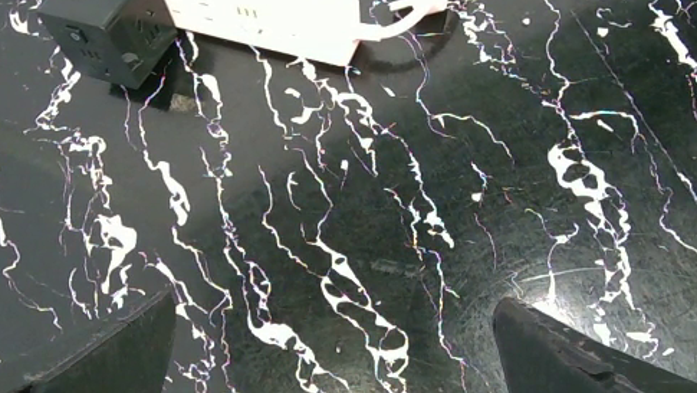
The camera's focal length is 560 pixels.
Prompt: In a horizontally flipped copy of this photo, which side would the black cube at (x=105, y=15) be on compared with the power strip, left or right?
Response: right

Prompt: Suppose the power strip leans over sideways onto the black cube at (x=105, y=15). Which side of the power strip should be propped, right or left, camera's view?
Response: left

